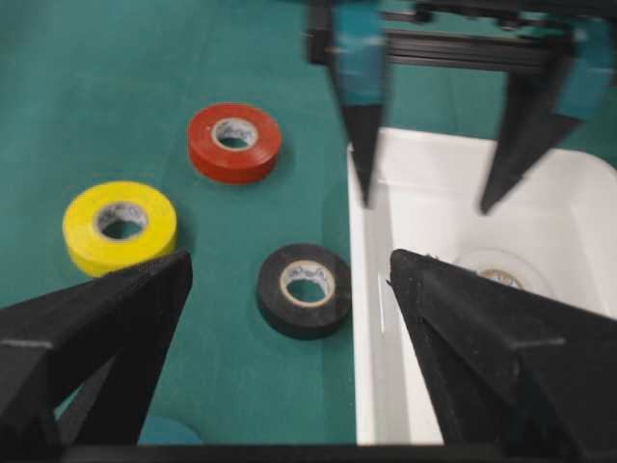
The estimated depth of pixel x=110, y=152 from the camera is 481 millimeters.
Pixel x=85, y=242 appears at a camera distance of 408 millimeters.
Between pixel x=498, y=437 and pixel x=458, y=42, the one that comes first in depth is pixel x=498, y=437.
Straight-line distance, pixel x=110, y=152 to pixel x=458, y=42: 315 millimeters.
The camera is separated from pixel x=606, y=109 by 613 millimeters.
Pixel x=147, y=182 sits 468 millimeters from the camera.
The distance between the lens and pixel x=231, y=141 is 509 millimeters.
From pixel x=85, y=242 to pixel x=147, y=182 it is 79 millimeters.
